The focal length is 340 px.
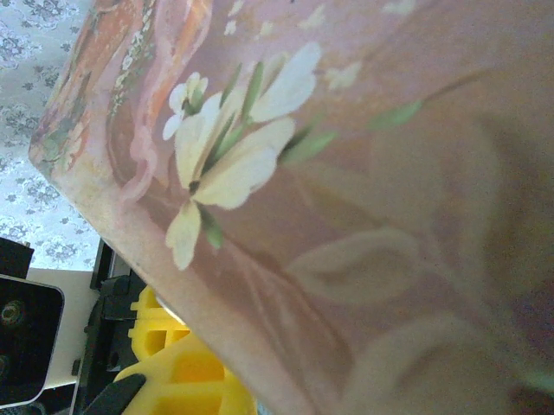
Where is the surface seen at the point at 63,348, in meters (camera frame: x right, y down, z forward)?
(-0.099, 0.065, 0.154)

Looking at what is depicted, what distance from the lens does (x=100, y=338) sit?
0.511ft

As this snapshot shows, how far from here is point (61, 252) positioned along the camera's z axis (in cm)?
60.4

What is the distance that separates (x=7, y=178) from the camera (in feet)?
1.756

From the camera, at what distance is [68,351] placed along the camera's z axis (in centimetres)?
15.5

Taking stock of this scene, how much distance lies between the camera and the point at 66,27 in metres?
0.535

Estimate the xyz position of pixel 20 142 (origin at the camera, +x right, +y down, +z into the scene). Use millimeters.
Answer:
(-413, -104, 535)

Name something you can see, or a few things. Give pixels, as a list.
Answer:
- box (363, 173)

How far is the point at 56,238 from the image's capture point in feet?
1.951

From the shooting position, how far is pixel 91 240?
24.79 inches

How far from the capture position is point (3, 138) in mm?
521
